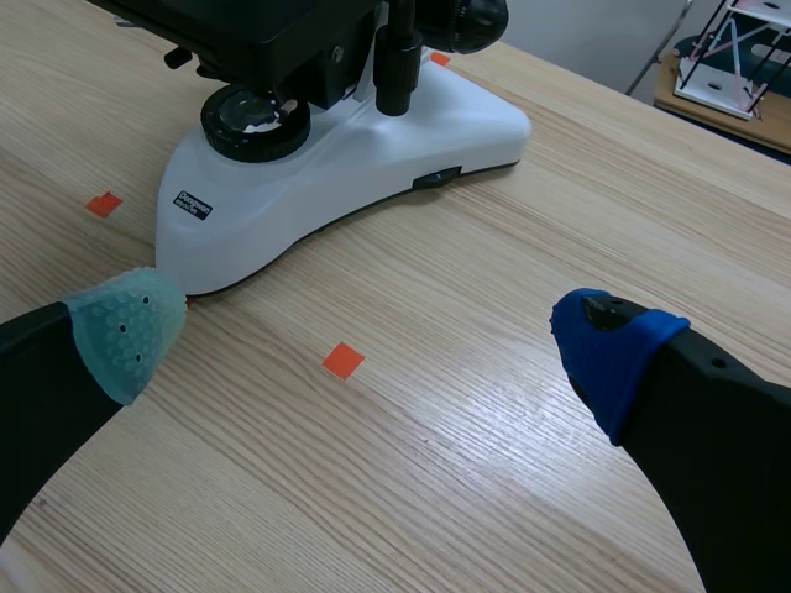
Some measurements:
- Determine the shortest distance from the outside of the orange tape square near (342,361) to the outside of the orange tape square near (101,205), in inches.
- 7.8 in
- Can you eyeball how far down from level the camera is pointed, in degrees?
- 59°
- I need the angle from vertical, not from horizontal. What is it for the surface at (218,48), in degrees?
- 7°
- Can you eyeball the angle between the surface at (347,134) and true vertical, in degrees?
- 59°
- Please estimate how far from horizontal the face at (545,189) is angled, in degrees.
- 0°
